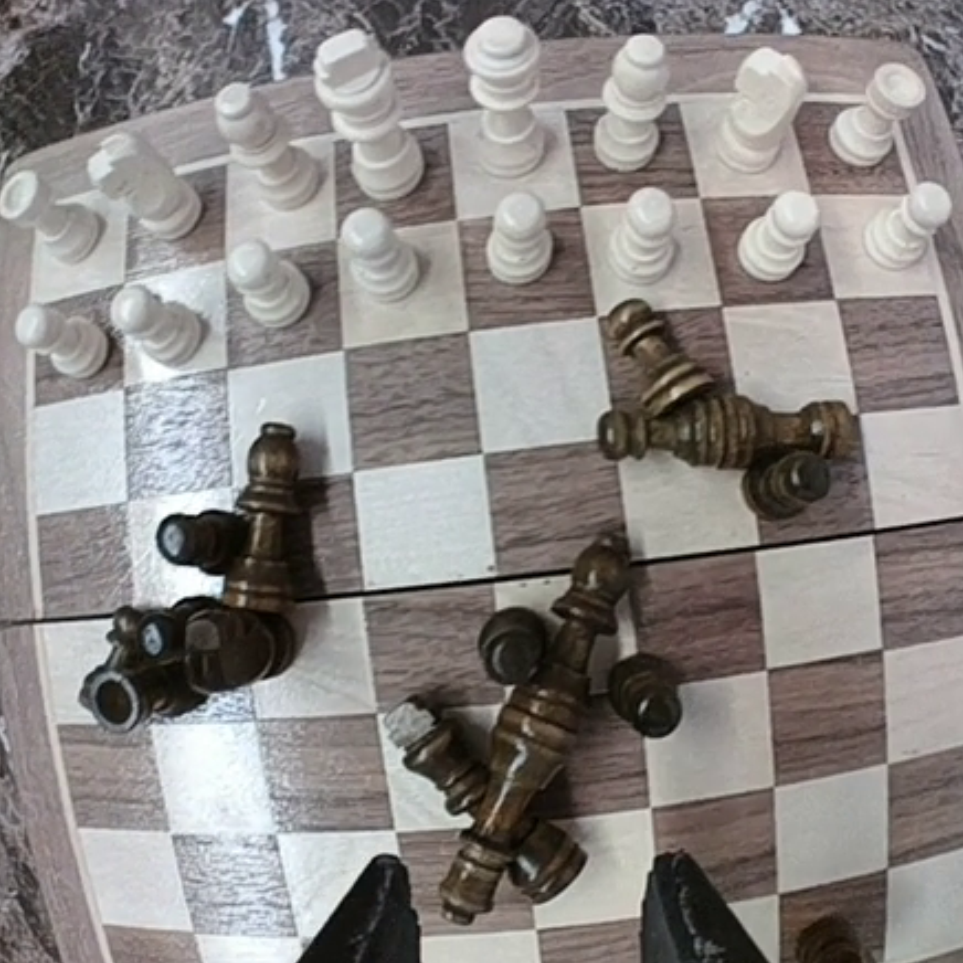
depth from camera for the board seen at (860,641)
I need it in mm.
170 millimetres.
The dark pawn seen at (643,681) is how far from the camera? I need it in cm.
16.0 centimetres.
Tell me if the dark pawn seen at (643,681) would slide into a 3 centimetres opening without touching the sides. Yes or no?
Yes.
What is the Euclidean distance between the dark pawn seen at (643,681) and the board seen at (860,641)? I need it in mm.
56 millimetres.
